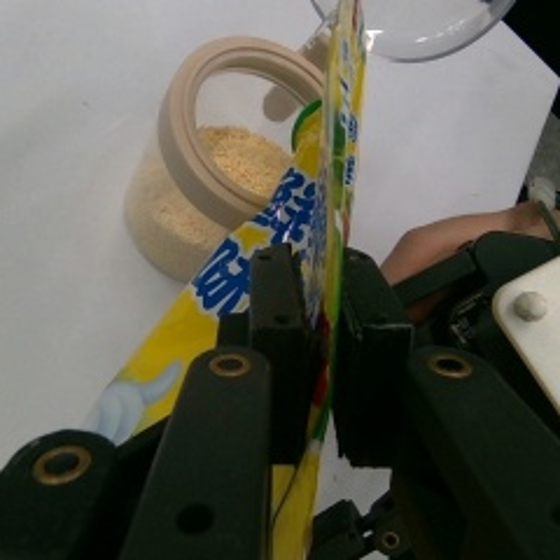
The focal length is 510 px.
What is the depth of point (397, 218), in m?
0.328
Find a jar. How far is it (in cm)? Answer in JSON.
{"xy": [197, 155], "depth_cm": 17.6}
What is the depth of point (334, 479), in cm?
26.4
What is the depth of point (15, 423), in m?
0.214
